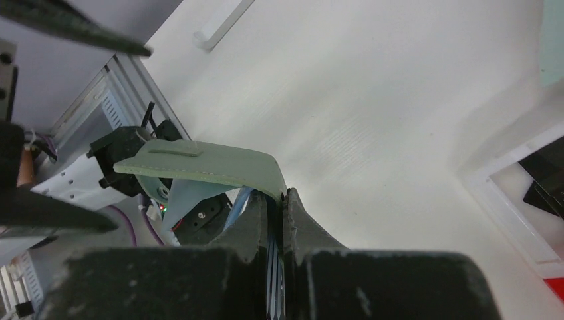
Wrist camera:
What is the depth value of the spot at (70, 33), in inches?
5.0
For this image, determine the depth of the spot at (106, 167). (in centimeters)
35.8
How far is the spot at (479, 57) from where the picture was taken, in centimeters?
35.2
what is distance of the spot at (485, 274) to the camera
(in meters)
0.327
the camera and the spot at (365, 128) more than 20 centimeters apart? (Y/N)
Y.
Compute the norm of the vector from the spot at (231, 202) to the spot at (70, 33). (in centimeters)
34.9
